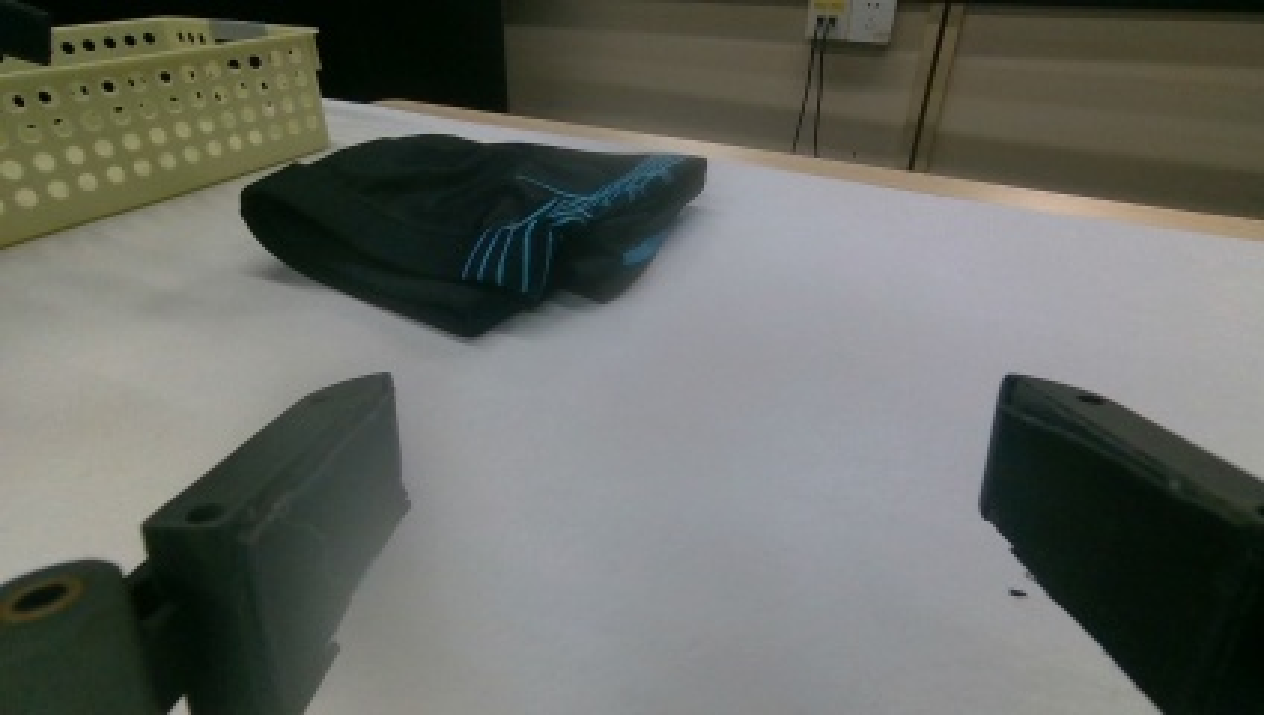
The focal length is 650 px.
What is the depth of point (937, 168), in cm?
136.2
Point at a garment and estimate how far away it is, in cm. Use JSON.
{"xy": [466, 224], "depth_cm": 29.7}
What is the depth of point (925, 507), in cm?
18.6
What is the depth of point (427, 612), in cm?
16.2
